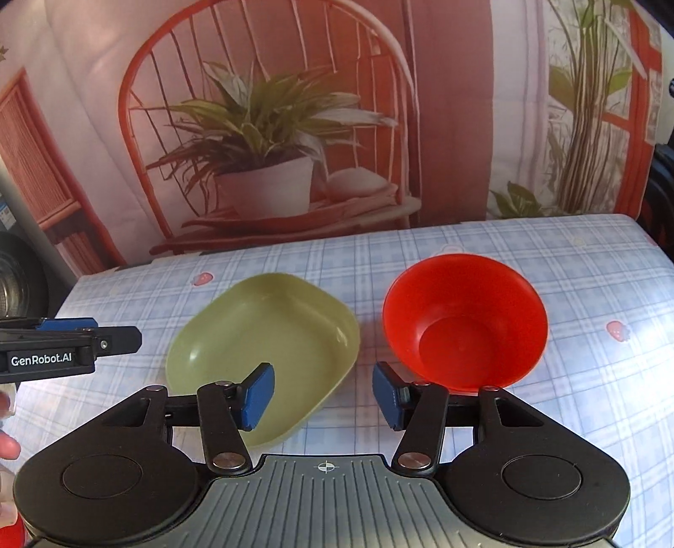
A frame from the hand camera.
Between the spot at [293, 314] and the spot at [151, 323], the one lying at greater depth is the spot at [151, 323].
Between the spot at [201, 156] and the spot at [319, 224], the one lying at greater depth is the spot at [319, 224].
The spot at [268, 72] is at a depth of 31.2 cm.
